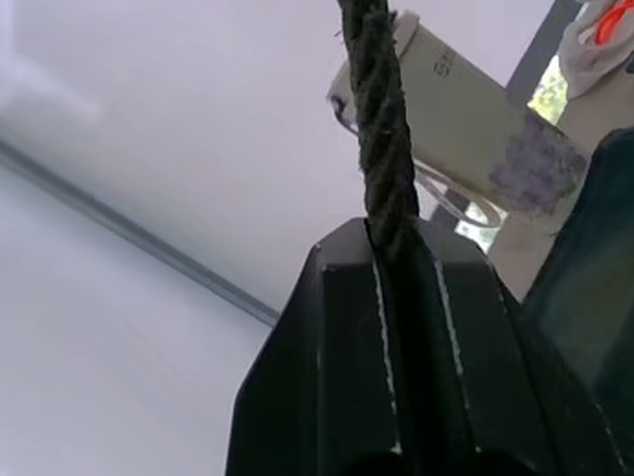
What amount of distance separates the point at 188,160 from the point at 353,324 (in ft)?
2.398

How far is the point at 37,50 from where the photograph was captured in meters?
0.761

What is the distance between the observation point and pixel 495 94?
1.520 ft

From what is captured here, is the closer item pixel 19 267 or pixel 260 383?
pixel 260 383

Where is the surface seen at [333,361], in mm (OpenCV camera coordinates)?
(2, 11, 66)

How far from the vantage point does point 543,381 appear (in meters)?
0.067

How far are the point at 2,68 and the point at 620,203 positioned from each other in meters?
0.634

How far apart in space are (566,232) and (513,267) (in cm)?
5.8

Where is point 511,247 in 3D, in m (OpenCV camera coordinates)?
(0.134, 0.006, 0.500)

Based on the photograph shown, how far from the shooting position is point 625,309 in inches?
13.51

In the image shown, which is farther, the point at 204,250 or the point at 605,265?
the point at 204,250

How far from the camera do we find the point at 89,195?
771 millimetres

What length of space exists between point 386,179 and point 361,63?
1.4 centimetres

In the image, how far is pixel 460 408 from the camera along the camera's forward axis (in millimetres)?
63

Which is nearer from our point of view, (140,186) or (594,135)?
(594,135)

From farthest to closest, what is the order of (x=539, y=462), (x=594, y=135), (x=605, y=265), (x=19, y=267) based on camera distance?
(x=19, y=267) > (x=594, y=135) > (x=605, y=265) > (x=539, y=462)

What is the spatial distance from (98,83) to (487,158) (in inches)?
18.78

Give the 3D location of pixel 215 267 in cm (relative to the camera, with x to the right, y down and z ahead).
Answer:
(-10.7, 3.1, 77.6)

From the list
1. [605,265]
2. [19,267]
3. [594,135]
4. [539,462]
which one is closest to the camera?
[539,462]

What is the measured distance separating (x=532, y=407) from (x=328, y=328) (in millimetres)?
20

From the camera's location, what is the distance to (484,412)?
2.46 inches

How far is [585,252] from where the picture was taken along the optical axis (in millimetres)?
416

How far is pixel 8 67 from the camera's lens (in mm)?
761
